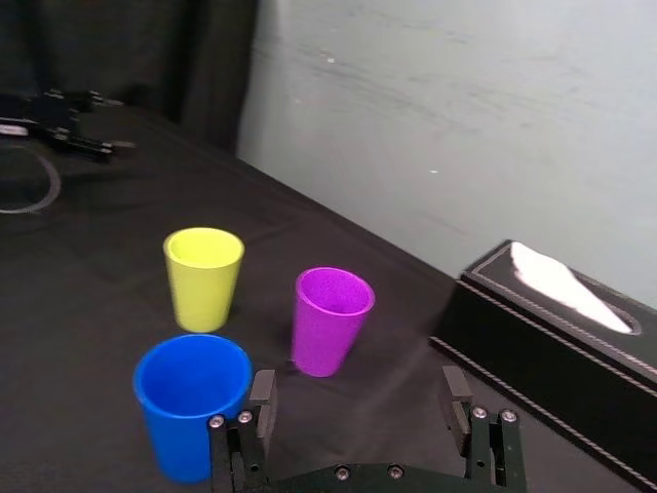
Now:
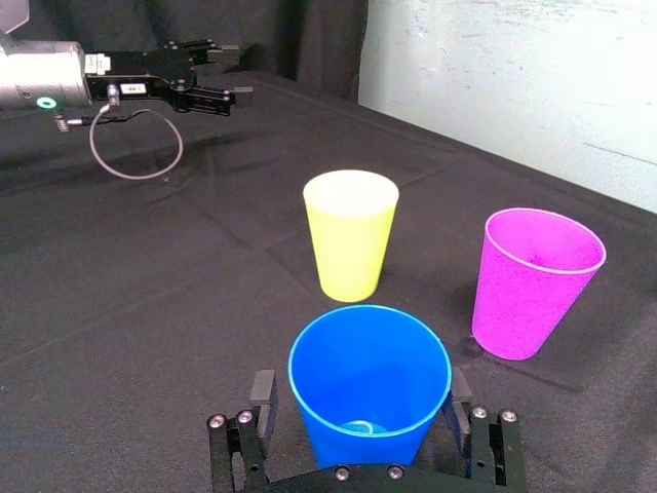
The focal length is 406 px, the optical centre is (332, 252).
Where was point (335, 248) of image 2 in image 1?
[188, 290]
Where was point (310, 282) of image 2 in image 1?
[169, 316]
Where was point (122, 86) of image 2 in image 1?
[1, 127]
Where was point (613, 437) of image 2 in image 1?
[372, 426]
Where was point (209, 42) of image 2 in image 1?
[92, 94]
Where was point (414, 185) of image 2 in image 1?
[270, 236]
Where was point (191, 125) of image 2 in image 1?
[68, 160]
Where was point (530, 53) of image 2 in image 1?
[378, 134]
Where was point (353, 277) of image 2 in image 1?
[204, 314]
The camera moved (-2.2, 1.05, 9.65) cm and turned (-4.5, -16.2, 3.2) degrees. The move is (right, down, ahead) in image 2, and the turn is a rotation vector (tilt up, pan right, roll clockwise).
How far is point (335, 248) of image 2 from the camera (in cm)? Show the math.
Same point in image 1: (188, 290)
Lens distortion: small
With the camera's turn undone = (188, 290) rotated by (4.5, 16.2, -3.2) degrees = (310, 261)
Parallax in x = 310 − 335 = -25 px
Pixels from centre = 310 − 332 = -22 px
Depth = (focal length × move right − pixels from centre × move ahead) / parallax = (406 × (-2.2) − (-22) × 9.65) / (-25) = (-893.2 − (-212.3)) / (-25) = -680.9 / (-25) = 27.2 cm
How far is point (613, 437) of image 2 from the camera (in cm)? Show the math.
Same point in image 1: (372, 426)
Lens distortion: small
With the camera's turn undone = (372, 426) rotated by (4.5, 16.2, -3.2) degrees = (501, 395)
Parallax in x = 501 − 613 = -112 px
Pixels from centre = 501 − 332 = 169 px
Depth = (focal length × move right − pixels from centre × move ahead) / parallax = (406 × (-2.2) − 169 × 9.65) / (-112) = (-893.2 − 1630.85) / (-112) = -2524.05 / (-112) = 22.5 cm
